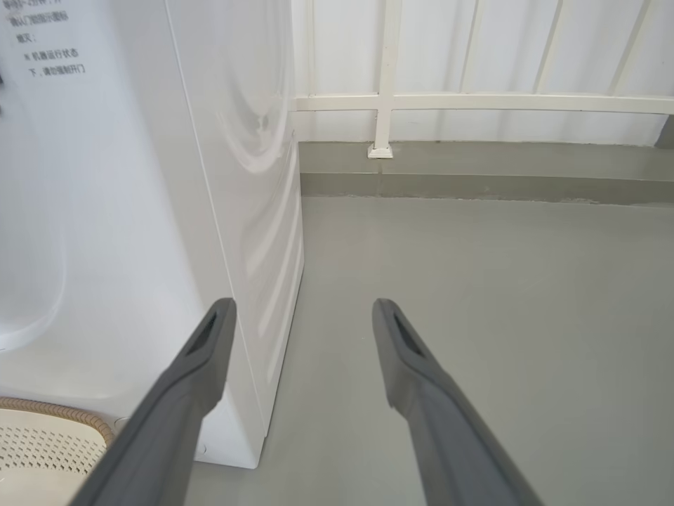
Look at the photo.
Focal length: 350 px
Input: Please tell me the depth of point (53,107) as seen from the camera. (Unit: millimeters) Tell me briefly.
Output: The range from the camera to point (53,107) is 155 mm.
Input: Can you tell how far point (407,153) is from the camera (millimeters)? Tell me briefly.
Output: In this image, the depth of point (407,153) is roughly 1173 mm.
Input: which one closer to camera, point (175,53) or point (232,455)? Tell me briefly.
Output: Looking at point (175,53) and point (232,455), the camera sits closer to point (175,53).
